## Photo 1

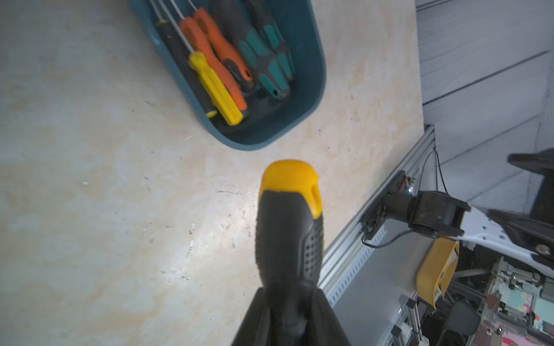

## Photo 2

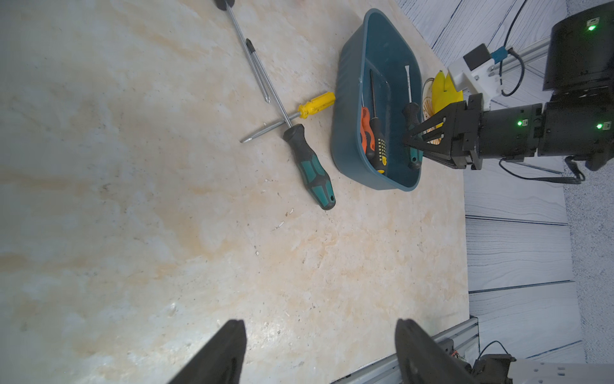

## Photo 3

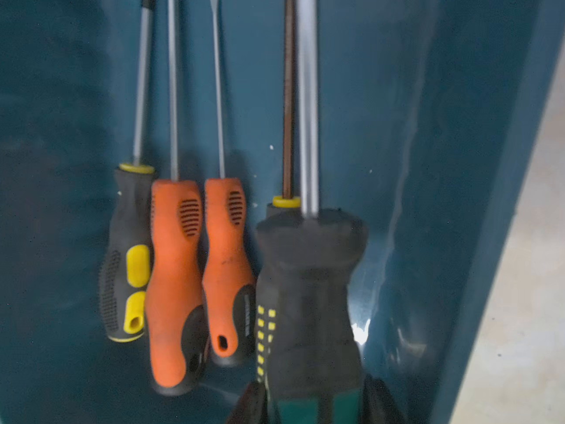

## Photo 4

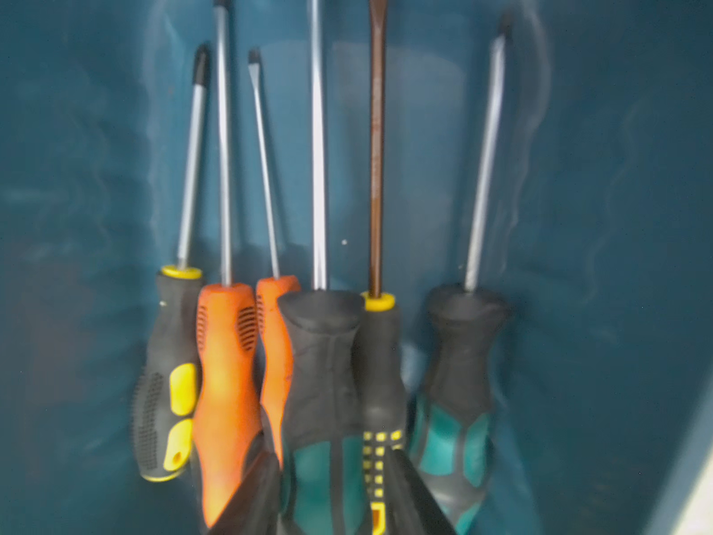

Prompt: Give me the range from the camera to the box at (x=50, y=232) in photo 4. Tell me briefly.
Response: About 0.076 m from the camera.

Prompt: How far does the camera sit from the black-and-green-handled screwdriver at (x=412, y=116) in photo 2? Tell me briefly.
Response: 0.329 m from the camera.

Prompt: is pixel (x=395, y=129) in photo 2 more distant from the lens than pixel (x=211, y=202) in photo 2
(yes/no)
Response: yes

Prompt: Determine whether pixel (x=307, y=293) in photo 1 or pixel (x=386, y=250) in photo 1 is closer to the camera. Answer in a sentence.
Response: Pixel (x=307, y=293) in photo 1 is in front.

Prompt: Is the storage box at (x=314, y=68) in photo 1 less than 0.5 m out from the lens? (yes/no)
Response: yes

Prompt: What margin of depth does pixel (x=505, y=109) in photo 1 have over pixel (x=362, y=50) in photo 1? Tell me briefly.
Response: Looks like 0.129 m.

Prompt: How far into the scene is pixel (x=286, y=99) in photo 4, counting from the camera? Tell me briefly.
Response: Roughly 0.107 m from the viewpoint.

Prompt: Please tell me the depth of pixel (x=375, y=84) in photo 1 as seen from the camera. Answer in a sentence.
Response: It's roughly 0.401 m from the lens.

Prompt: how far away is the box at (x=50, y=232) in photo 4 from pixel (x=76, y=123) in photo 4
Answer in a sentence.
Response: I'd say 0.029 m.

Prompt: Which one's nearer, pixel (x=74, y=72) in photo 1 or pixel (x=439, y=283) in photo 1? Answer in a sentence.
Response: Pixel (x=74, y=72) in photo 1 is closest.

